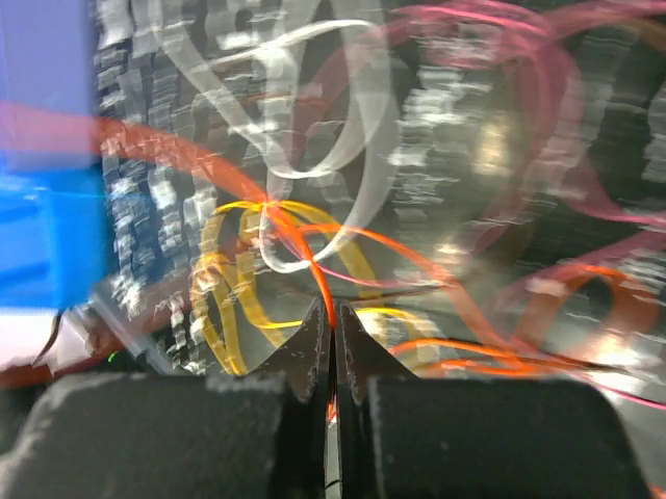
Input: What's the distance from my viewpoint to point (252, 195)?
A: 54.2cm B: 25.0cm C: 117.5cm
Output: B
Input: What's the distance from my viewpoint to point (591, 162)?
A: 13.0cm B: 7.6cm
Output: A
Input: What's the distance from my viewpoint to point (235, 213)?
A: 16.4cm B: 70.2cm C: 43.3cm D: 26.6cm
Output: D
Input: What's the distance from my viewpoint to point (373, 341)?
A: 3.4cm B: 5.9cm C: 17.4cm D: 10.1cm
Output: D
